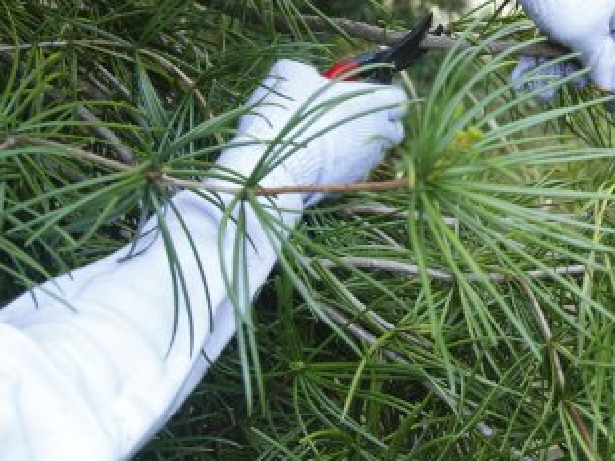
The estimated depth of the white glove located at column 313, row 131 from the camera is 1.35 meters.
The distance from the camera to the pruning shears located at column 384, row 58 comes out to 1.35 meters.
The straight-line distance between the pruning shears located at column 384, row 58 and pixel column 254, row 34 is 0.26 meters.
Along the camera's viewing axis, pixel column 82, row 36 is 1.45 meters out.
